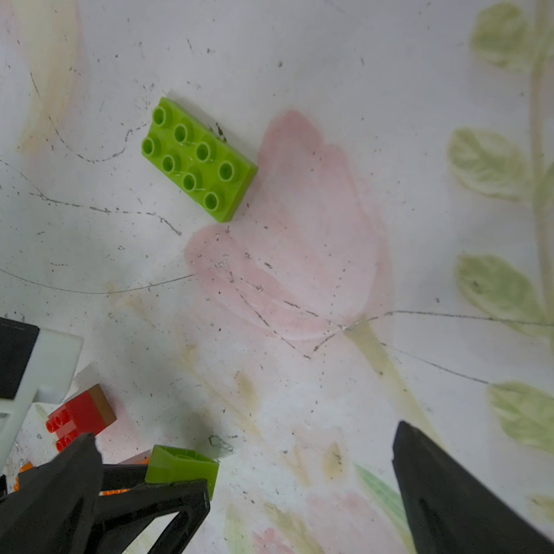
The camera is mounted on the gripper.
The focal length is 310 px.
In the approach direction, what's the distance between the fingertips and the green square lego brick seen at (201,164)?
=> 10 cm
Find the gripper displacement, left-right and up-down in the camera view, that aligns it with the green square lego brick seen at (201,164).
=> Left 2 cm, up 6 cm
